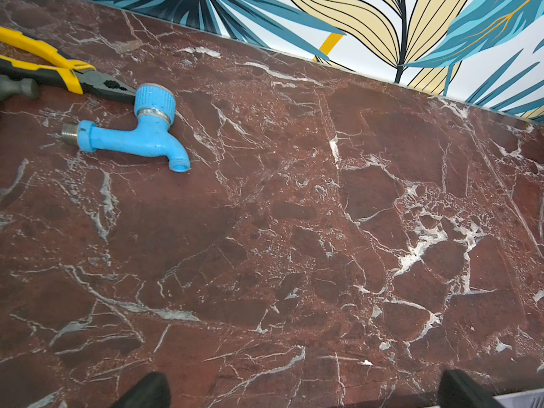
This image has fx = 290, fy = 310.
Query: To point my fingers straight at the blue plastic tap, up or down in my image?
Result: Up
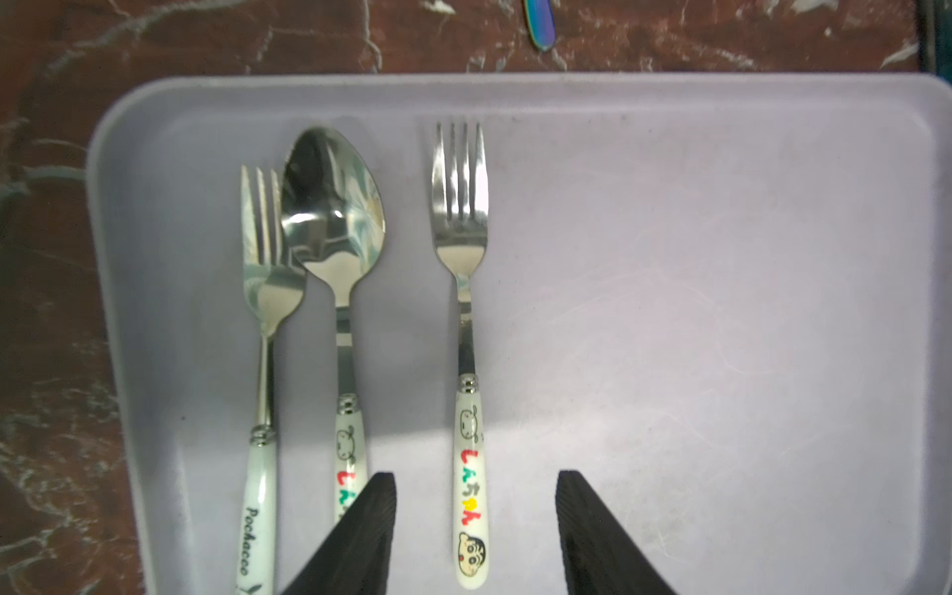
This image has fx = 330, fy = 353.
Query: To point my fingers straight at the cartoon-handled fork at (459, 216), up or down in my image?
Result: Up
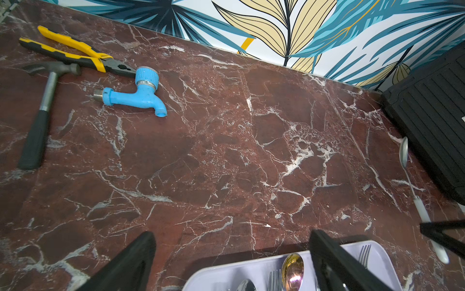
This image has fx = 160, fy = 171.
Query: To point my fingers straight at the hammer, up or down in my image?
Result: Up
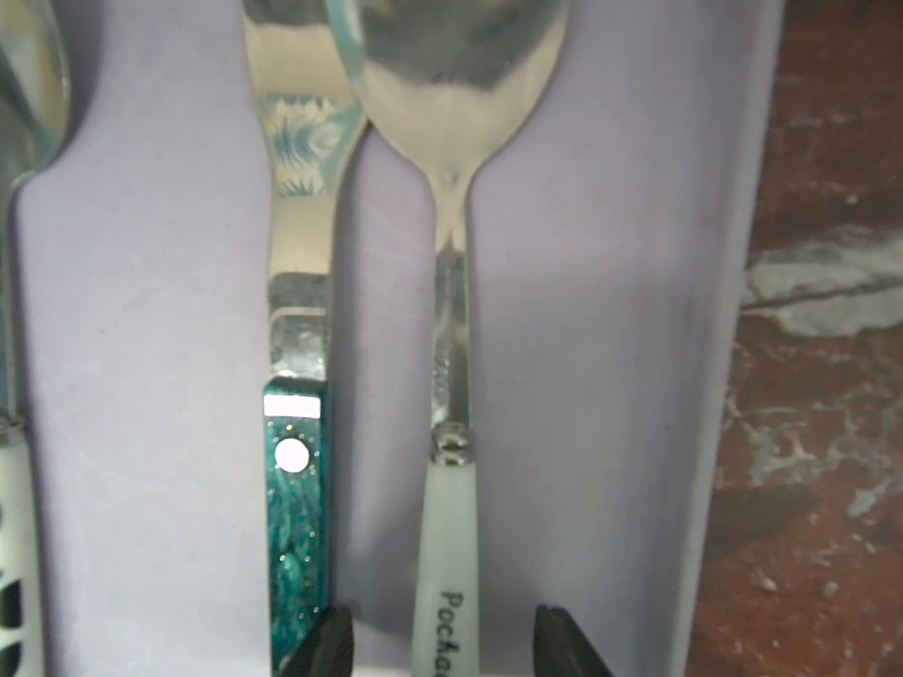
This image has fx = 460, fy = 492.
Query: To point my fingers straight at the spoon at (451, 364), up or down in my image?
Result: Up
